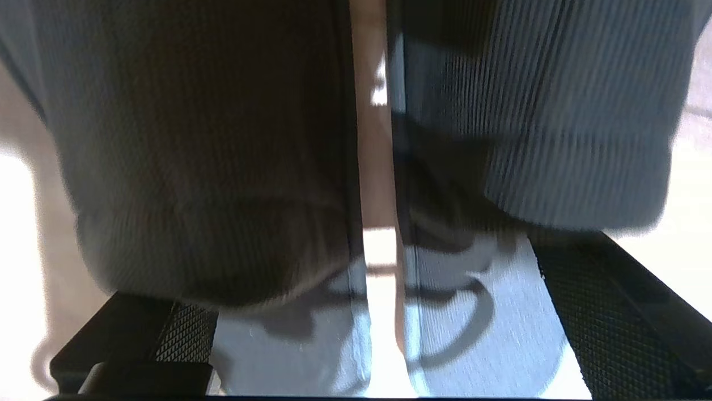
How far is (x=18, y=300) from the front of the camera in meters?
0.151

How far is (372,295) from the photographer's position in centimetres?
16.4

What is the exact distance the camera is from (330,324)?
0.152 meters

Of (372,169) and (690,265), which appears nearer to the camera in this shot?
(372,169)

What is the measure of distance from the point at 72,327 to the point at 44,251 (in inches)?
1.59

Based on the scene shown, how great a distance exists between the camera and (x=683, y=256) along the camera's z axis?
0.545 ft

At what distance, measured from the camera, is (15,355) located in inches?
6.44

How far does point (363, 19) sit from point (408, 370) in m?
0.162

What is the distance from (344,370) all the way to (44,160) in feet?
0.468

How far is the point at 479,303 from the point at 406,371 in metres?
0.061

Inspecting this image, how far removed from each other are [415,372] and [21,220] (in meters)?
0.180

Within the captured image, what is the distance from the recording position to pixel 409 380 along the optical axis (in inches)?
7.44

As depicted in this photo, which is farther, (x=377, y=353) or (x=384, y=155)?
(x=377, y=353)

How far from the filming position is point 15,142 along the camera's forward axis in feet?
0.404

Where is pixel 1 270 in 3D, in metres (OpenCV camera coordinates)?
(-0.140, 0.028, 0.143)

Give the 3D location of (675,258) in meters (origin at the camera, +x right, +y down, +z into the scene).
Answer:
(0.147, 0.027, 0.167)

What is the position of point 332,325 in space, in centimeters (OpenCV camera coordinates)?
(-1.0, 5.2, 15.2)

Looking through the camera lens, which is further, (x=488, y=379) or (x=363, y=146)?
(x=488, y=379)

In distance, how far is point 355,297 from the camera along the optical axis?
0.154 meters

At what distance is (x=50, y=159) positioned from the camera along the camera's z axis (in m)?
0.126

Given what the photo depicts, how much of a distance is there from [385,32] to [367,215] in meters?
0.067
